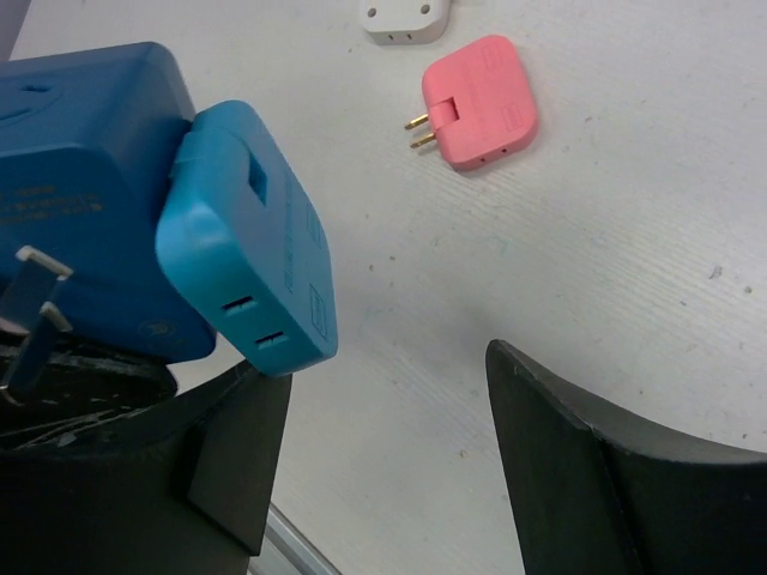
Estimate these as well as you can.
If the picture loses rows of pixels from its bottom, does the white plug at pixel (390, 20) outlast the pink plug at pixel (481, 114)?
yes
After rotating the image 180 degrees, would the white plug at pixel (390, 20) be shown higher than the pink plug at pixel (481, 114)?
no
